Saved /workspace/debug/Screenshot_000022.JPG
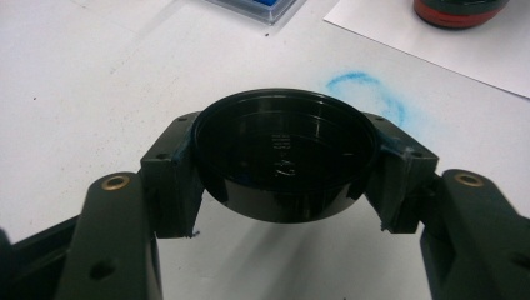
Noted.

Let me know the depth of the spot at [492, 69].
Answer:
about 153 millimetres
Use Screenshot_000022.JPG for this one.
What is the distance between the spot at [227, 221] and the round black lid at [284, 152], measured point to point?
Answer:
about 56 millimetres
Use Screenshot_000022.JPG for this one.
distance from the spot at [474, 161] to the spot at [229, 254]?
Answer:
about 127 millimetres
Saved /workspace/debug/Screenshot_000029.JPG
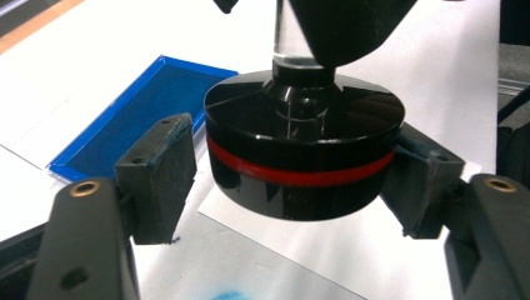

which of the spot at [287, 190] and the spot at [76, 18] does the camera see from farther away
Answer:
the spot at [76, 18]
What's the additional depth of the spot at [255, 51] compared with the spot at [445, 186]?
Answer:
about 195 millimetres
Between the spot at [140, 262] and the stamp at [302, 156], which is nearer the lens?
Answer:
the stamp at [302, 156]
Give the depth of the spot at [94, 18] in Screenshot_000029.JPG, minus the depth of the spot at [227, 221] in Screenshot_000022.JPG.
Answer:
217 millimetres
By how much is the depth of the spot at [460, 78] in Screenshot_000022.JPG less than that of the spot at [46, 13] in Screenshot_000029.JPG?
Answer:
266 millimetres
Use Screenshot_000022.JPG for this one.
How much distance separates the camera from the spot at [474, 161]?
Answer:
about 132 millimetres
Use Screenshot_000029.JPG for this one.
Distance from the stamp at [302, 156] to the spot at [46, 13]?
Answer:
about 542 millimetres
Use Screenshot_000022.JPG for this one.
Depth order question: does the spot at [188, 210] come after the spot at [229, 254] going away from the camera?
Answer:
no
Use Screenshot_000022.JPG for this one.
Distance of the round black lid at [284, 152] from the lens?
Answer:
about 98 millimetres
